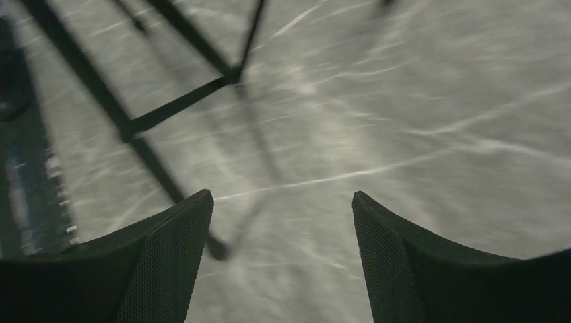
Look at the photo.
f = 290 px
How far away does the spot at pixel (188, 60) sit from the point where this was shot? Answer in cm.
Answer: 36.9 centimeters
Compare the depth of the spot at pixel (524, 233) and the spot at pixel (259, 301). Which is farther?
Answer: the spot at pixel (259, 301)
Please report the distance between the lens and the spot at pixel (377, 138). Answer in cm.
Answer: 28.4 centimeters
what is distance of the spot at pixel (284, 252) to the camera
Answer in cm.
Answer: 28.5 centimeters
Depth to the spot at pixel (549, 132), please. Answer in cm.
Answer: 24.6 centimeters
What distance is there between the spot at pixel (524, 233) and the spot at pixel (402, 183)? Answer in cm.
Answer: 10.1 centimeters
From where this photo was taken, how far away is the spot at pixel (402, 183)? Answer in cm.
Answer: 26.9 centimeters
